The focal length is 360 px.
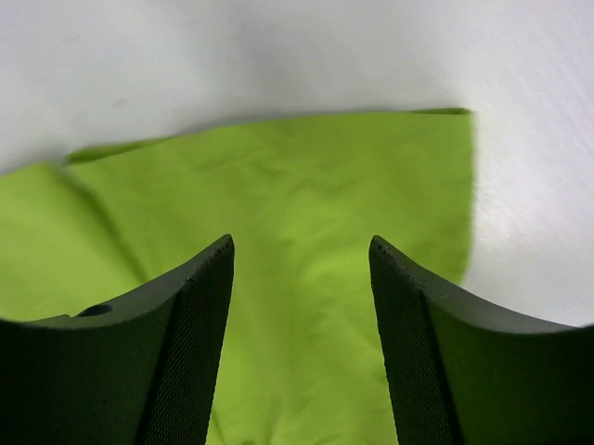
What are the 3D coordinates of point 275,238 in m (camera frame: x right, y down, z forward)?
(-0.019, 0.010, 0.265)

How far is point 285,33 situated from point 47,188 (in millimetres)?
212

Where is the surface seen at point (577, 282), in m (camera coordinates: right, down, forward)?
(0.201, 0.041, 0.261)

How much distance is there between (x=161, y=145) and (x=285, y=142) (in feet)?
0.291

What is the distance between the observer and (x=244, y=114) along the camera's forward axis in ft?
0.831

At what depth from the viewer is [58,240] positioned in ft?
0.913

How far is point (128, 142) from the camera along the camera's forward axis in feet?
0.877

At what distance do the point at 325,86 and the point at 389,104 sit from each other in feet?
0.146

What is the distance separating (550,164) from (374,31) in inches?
5.81

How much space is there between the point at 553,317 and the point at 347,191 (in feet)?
0.601

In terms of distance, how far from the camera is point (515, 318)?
69 mm

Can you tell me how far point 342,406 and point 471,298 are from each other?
25.6 centimetres

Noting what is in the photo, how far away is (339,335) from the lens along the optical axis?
11.19 inches

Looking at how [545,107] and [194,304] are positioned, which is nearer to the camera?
[194,304]

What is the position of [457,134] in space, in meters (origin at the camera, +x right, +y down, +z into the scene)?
(0.102, -0.059, 0.237)

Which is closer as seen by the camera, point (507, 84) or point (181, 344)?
point (181, 344)

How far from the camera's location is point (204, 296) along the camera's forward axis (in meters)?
0.100

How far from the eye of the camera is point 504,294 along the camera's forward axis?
269 millimetres

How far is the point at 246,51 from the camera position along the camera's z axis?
242mm

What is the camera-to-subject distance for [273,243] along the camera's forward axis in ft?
0.871

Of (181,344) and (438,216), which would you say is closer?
(181,344)
